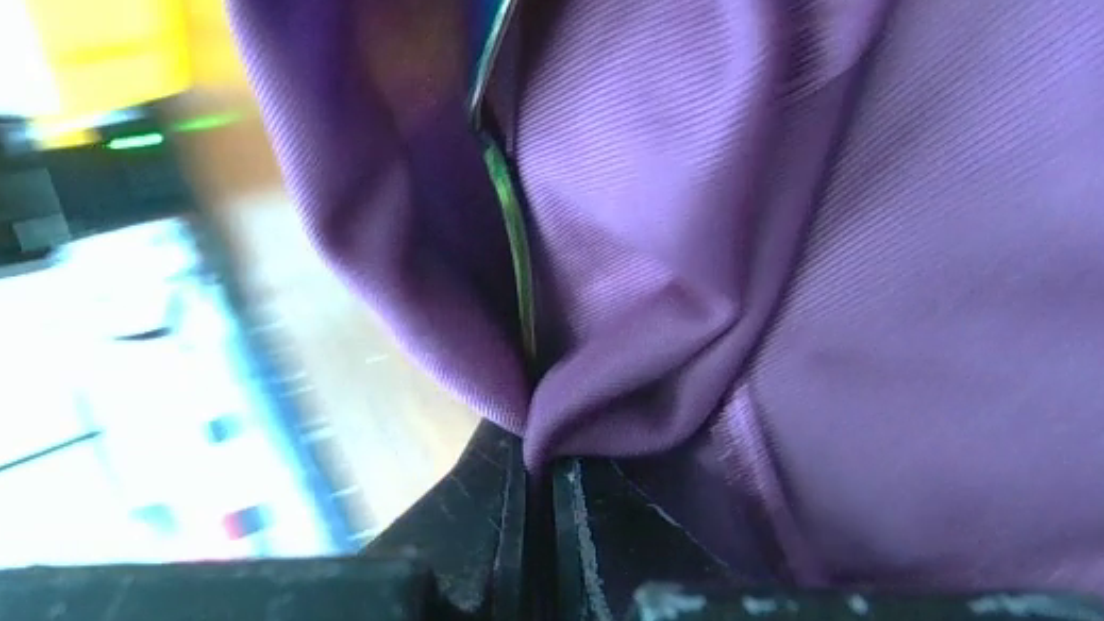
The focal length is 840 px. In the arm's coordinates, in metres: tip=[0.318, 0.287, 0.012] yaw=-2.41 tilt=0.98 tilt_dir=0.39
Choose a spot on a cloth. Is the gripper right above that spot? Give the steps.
Cloth: at (864, 109)
Where the gripper would land: (574, 402)
Offset right in the picture ≈ 0.049 m
Offset up in the picture ≈ 0.071 m
Picture right, in the arm's axes = (cos(yaw), sin(yaw)) = (cos(-2.41), sin(-2.41)) = (-0.744, -0.668)
Picture up, in the arm's axes = (-sin(yaw), cos(yaw)) = (0.668, -0.744)
Move = offset right · picture right + offset up · picture up = 0.049 · (-0.744, -0.668) + 0.071 · (0.668, -0.744) = (0.011, -0.086) m
Target = tip + move = (0.318, 0.287) + (0.011, -0.086) = (0.329, 0.201) m
Distance to move = √(0.011² + (-0.086)²) = 0.087 m
Lined up (within 0.02 m)? 0.087 ≥ 0.02, so no
